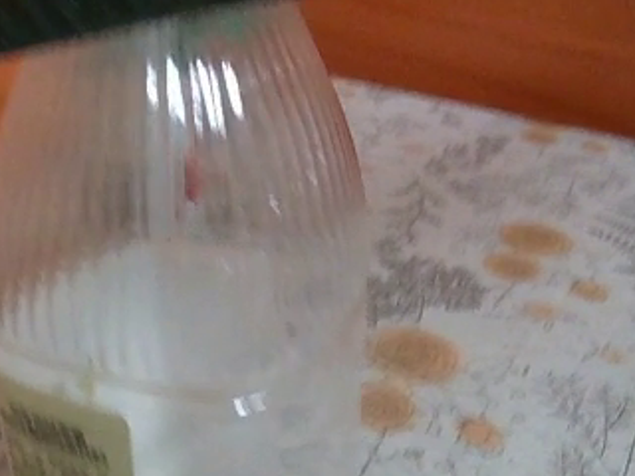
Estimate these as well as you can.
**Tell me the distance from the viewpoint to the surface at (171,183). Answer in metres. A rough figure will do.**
0.11 metres

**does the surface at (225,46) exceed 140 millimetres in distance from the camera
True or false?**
false

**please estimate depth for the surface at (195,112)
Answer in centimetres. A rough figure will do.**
11 centimetres

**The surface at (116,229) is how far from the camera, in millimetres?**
108 millimetres

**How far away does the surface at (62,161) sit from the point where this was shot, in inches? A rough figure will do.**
4 inches

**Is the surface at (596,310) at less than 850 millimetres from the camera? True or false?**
true

